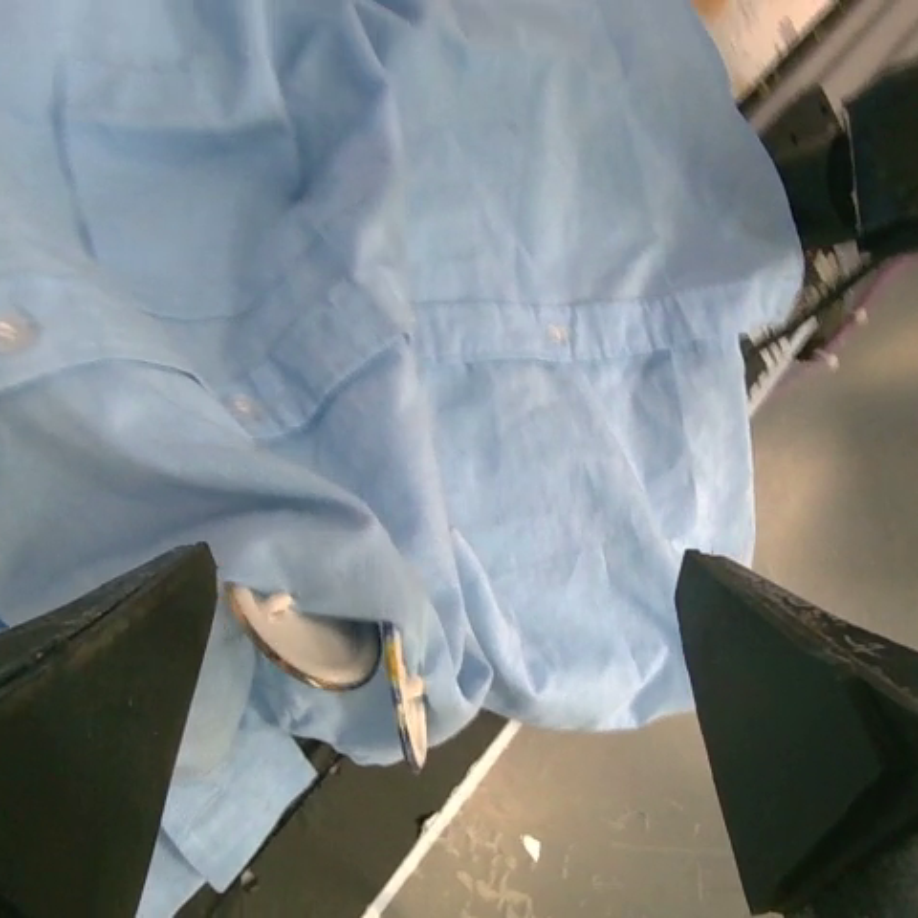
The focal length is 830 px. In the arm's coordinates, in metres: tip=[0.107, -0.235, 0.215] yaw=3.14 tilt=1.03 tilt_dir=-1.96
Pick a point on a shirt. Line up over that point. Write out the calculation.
Shirt: at (282, 282)
Going straight down, the gripper lands at: (342, 557)
Offset right in the picture ≈ 0.019 m (measured parallel to the ground, though from here the point appears left of the landing spot)
Offset up in the picture ≈ 0.088 m
Picture right, in the arm's axes = (cos(yaw), sin(yaw)) = (cos(3.14), sin(3.14)) = (-1.000, 0.002)
Picture up, in the arm's axes = (-sin(yaw), cos(yaw)) = (-0.002, -1.000)
Move = offset right × picture right + offset up × picture up = 0.019 × (-1.000, 0.002) + 0.088 × (-0.002, -1.000) = (-0.019, -0.088) m
Target = tip + move = (0.107, -0.235) + (-0.019, -0.088) = (0.088, -0.323) m
Distance to move = √((-0.019)² + (-0.088)²) = 0.090 m
Lined up before moving (within 0.02 m)? 0.090 ≥ 0.02, so no
